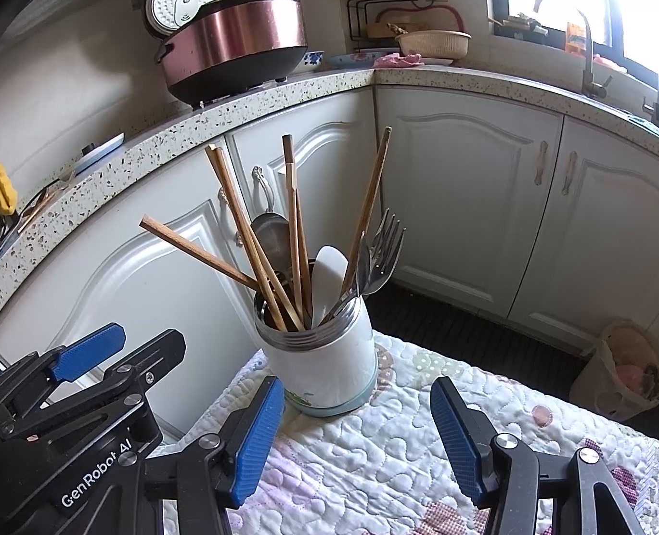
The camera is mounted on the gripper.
- range point 241,518 to point 368,436 (mm): 151
- distance from point 375,326 to point 578,299 (mm): 649
- point 368,436 distance from viewpoint (mm): 247
- measured depth of point 241,518 (mm): 194
- farther object (point 300,71 | point 578,299): point 300,71
